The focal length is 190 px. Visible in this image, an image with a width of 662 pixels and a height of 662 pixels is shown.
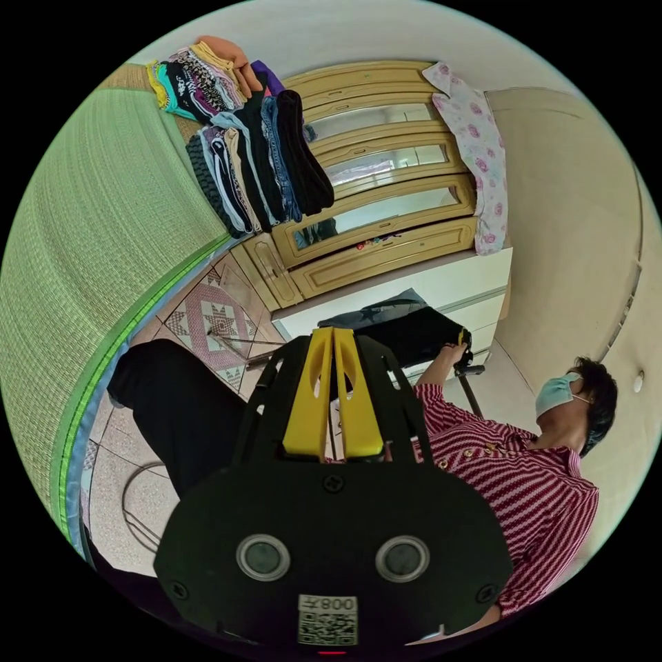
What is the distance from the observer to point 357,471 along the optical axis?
0.165 ft

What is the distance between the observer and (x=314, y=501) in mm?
43

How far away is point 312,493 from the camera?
0.045 m

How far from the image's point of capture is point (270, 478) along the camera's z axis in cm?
4.7

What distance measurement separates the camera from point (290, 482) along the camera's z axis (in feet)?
0.155

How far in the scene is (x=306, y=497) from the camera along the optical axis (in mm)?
44

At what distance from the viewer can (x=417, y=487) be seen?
0.045m
